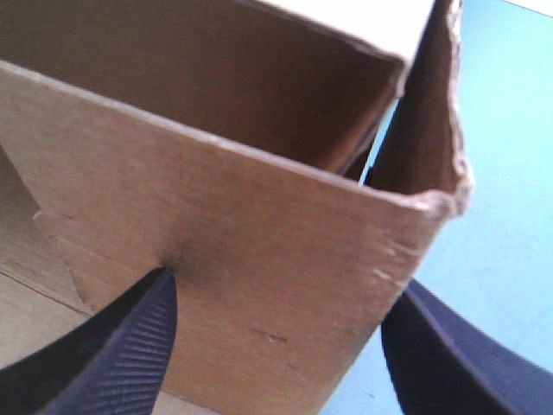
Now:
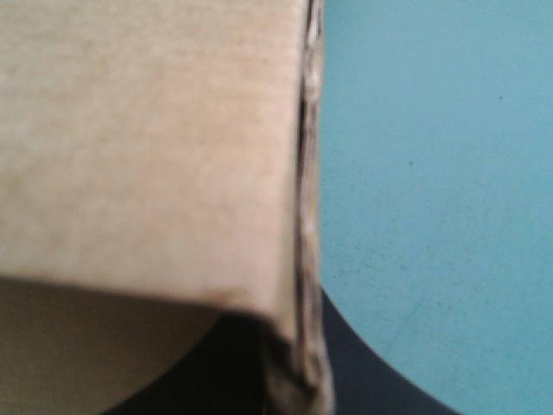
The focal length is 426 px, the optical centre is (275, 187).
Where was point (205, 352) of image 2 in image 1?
on the gripper
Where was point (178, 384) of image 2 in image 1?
on the gripper
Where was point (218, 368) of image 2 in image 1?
on the gripper
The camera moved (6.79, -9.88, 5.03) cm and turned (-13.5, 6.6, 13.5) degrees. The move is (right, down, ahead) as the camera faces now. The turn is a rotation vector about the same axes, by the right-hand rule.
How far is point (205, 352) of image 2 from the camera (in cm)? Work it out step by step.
Same point in image 1: it moves with the camera, so can't triangulate
Estimated depth ≈ 7.9 cm
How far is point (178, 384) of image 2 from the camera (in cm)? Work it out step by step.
Same point in image 1: it moves with the camera, so can't triangulate
Estimated depth ≈ 6.7 cm
